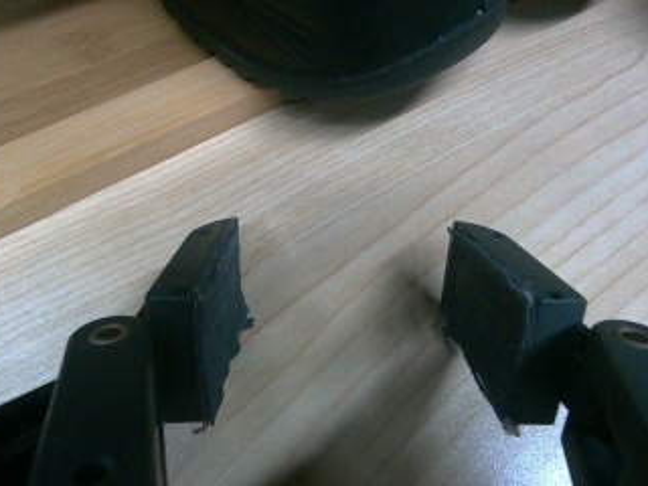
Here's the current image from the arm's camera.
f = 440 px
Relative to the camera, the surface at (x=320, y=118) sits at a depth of fourteen centimetres.
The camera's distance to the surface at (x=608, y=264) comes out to twelve centimetres.
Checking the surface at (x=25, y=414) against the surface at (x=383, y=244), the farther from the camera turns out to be the surface at (x=383, y=244).
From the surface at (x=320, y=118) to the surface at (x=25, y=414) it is eleven centimetres.
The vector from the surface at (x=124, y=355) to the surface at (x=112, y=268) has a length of six centimetres.
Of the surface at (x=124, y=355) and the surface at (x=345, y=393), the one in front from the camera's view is the surface at (x=124, y=355).
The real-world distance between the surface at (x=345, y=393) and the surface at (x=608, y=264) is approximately eight centimetres.
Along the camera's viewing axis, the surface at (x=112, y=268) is eleven centimetres out.
